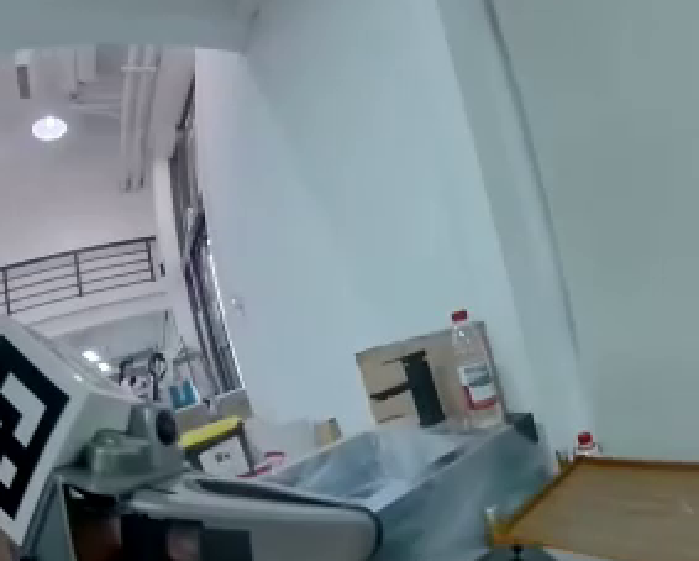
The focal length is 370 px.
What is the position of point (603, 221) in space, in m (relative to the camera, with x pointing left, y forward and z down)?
(-0.510, 0.661, -0.150)

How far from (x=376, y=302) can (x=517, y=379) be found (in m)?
0.535

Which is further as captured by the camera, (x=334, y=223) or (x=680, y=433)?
(x=334, y=223)

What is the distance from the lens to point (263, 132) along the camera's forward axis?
185.0 cm

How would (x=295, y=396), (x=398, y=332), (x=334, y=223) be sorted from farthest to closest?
(x=295, y=396) → (x=334, y=223) → (x=398, y=332)

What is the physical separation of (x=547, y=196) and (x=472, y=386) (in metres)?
0.478

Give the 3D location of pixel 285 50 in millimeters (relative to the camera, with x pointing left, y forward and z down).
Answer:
(331, 1634, -971)

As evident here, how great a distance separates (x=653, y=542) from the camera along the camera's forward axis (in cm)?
28.3

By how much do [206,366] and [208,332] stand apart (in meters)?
0.541

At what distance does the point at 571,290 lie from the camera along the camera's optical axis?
2.389 ft

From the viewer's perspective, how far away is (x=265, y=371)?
2200 mm

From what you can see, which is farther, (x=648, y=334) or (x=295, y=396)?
(x=295, y=396)

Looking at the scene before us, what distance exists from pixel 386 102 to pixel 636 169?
0.678 meters

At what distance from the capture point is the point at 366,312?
3.911ft

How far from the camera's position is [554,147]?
2.488ft

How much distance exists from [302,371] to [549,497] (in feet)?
4.375

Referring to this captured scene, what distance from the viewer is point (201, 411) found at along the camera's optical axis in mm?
3131

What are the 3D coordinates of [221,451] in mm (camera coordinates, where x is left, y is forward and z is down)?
(777, 2095, 907)

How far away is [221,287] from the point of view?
280.2cm

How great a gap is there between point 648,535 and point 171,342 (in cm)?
600.7

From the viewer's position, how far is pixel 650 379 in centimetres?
56.6

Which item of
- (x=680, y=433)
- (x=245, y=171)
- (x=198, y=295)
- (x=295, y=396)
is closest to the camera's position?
(x=680, y=433)

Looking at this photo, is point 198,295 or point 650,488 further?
point 198,295
